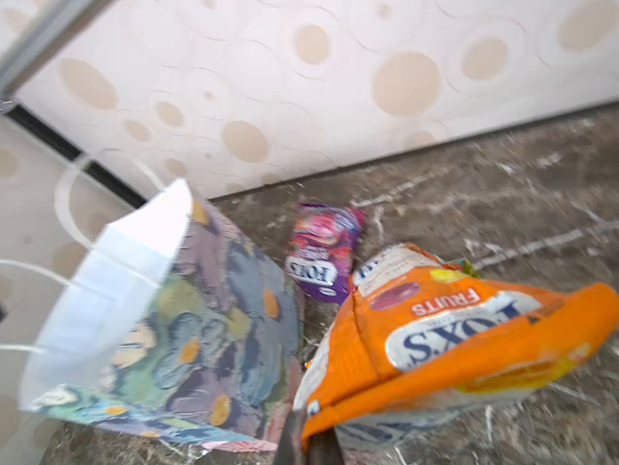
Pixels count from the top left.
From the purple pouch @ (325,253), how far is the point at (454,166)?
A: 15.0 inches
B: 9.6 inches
B
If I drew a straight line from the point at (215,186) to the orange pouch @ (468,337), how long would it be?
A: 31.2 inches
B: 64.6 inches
A
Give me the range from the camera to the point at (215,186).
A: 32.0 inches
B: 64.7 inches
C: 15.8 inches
A
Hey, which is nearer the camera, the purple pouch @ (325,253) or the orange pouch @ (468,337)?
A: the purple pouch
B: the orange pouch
B
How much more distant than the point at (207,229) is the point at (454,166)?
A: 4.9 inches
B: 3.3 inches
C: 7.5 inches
C
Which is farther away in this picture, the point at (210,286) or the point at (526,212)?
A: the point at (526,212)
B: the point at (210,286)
A
